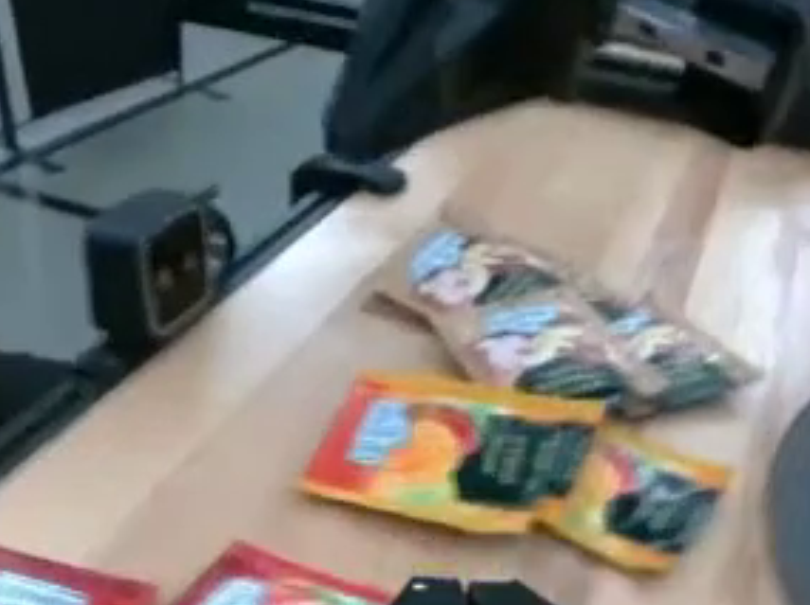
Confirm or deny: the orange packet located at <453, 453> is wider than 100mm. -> No
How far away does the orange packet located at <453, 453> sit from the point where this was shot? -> 30.8cm
